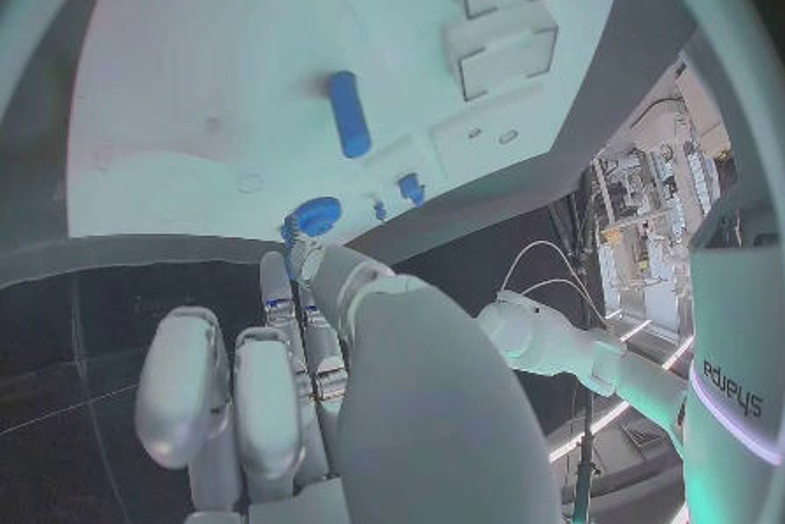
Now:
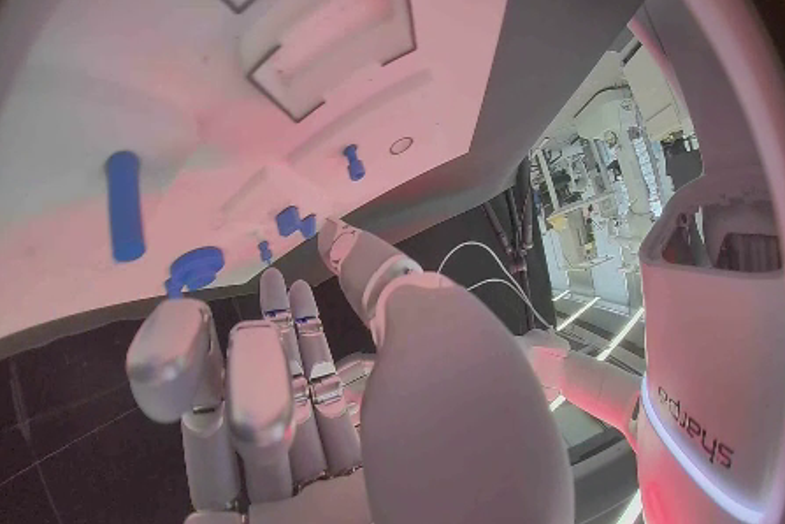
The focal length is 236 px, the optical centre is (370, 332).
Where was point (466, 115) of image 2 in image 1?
[556, 119]
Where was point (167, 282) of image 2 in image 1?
[284, 226]
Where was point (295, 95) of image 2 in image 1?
[473, 83]
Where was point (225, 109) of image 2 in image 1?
[413, 75]
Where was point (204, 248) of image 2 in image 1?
[327, 198]
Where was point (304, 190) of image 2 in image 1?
[428, 162]
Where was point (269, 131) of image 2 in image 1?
[431, 102]
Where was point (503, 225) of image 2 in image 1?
[564, 228]
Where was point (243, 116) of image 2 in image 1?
[421, 85]
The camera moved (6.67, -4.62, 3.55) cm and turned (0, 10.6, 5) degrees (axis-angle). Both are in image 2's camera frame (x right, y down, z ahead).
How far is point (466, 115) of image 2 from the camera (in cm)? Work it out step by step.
Same point in image 1: (556, 119)
Lens distortion: too large to triangulate
Depth by eye ~ 17.2 cm
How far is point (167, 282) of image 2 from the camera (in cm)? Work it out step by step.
Same point in image 1: (284, 226)
Lens distortion: too large to triangulate
Depth by eye ~ 20.7 cm
